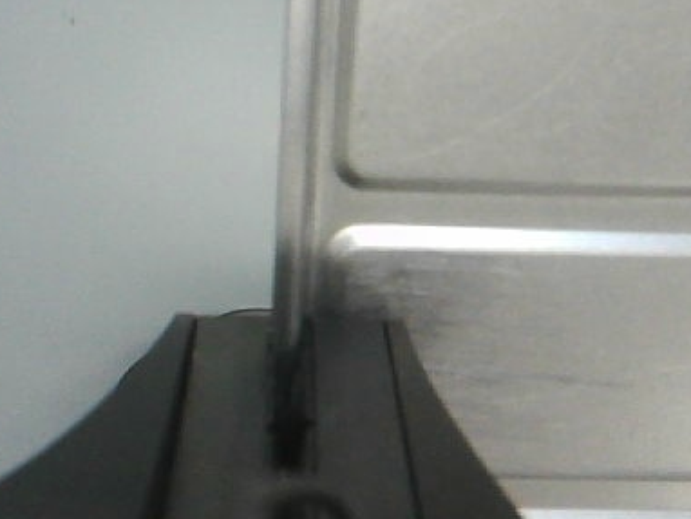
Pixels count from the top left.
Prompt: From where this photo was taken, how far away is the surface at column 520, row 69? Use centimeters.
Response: Its depth is about 12.7 cm.

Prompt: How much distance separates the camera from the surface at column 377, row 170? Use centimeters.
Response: Estimated at 12.8 cm.

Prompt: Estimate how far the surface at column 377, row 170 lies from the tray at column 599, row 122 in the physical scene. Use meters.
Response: ~0.033 m

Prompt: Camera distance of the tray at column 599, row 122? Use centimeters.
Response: Close to 13.2 cm.

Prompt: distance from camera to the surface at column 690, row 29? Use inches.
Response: It's about 5.1 in away.

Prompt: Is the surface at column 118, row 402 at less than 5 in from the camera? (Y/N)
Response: Y

